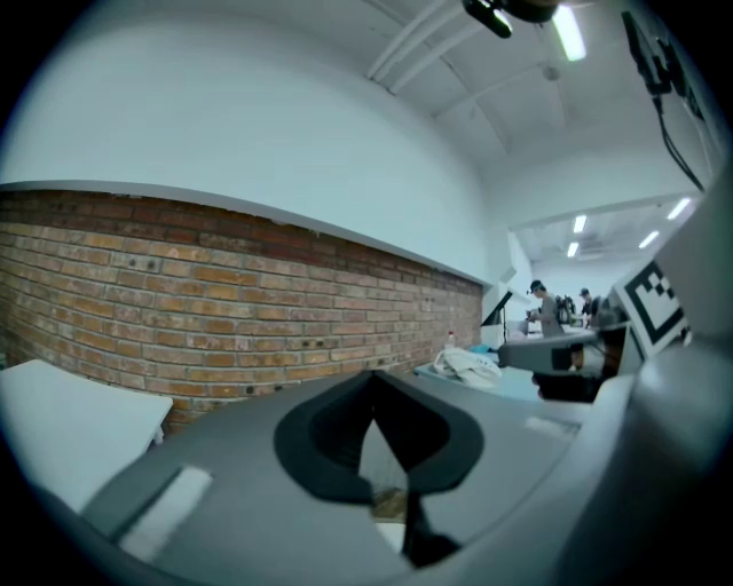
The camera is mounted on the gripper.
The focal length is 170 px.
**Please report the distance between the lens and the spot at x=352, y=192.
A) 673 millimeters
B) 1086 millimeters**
A)

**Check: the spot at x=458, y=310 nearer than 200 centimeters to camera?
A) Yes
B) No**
A)

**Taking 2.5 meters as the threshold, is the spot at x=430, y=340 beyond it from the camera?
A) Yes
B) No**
B)

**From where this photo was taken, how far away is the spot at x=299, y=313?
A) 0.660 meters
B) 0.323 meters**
A)

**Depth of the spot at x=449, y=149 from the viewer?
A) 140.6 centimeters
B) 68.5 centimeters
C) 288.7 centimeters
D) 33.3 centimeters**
A)

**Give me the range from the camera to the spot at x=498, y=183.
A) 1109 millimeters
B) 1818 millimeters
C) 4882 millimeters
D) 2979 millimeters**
B)

